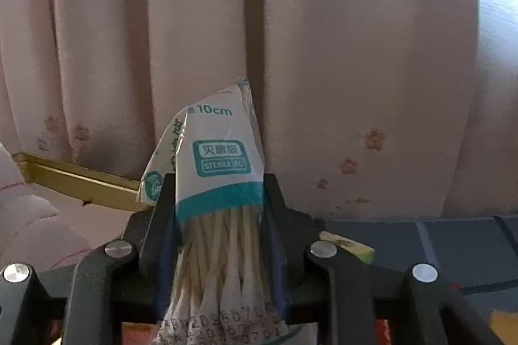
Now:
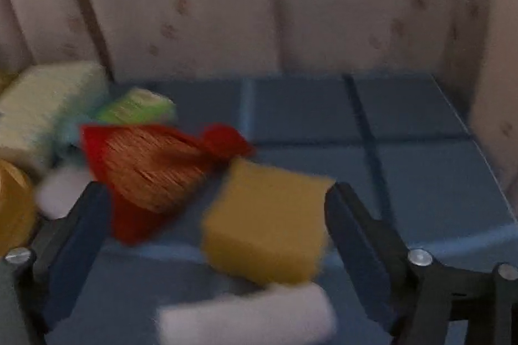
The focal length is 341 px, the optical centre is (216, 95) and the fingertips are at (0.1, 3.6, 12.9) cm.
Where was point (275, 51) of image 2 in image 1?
[445, 193]
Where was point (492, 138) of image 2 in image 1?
out of view
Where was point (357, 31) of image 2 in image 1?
[512, 174]
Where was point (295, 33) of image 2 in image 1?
[464, 175]
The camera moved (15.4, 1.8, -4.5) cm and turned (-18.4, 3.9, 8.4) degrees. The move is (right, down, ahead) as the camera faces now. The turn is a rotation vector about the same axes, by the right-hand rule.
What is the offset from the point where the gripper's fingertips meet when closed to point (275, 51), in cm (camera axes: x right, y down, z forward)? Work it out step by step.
Same point in image 1: (445, 193)
Lens distortion: too large to triangulate
Depth by eye ≈ 34.7 cm
Right of the camera ≈ 6.1 cm
Down from the camera ≈ -4.6 cm
From the fingertips = (right, down, depth) - fingertips = (6.1, -4.6, 34.7) - (0.1, 3.6, 12.9) = (6.0, -8.2, 21.8) cm
Between the fingers? no
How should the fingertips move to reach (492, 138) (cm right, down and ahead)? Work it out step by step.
Same point in image 1: out of view, so can't triangulate
Depth by eye ≈ 22.3 cm
Right of the camera ≈ 24.0 cm
Down from the camera ≈ 3.7 cm
From the fingertips = (right, down, depth) - fingertips = (24.0, 3.7, 22.3) - (0.1, 3.6, 12.9) = (23.9, 0.1, 9.4) cm
Between the fingers? no
